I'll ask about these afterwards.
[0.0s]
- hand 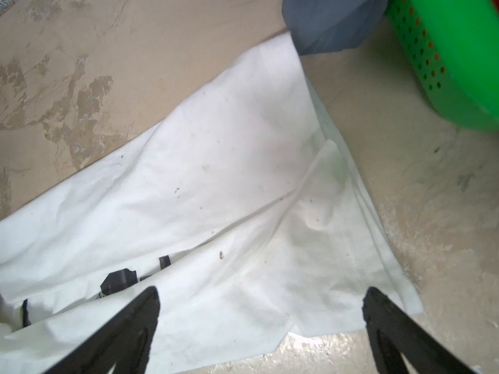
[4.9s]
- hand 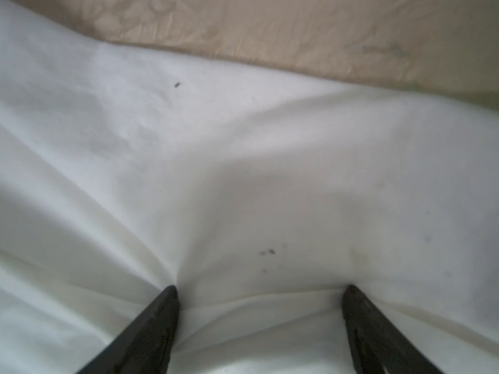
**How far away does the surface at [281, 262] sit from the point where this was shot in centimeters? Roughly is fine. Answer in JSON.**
{"answer_cm": 10}

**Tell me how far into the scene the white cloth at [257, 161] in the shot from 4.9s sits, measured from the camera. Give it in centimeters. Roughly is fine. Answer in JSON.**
{"answer_cm": 9}

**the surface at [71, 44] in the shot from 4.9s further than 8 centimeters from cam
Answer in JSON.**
{"answer": true}

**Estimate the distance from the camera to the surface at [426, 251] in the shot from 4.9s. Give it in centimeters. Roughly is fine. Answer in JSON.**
{"answer_cm": 9}

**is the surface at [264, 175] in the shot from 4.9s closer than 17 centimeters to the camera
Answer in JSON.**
{"answer": true}

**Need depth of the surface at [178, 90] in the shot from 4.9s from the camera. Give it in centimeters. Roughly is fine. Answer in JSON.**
{"answer_cm": 10}

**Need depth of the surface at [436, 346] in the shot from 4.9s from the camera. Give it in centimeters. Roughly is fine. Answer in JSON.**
{"answer_cm": 9}

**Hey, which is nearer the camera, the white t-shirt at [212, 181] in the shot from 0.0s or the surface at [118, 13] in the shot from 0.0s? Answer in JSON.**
{"answer": "white t-shirt at [212, 181] in the shot from 0.0s"}

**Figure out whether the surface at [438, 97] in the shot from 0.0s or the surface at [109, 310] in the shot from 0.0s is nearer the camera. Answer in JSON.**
{"answer": "surface at [438, 97] in the shot from 0.0s"}

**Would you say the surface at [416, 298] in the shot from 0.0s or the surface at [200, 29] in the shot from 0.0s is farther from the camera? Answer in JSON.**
{"answer": "surface at [200, 29] in the shot from 0.0s"}

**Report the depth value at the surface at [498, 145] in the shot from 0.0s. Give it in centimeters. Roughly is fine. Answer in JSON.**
{"answer_cm": 13}

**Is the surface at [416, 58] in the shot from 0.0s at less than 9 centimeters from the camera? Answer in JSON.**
{"answer": false}

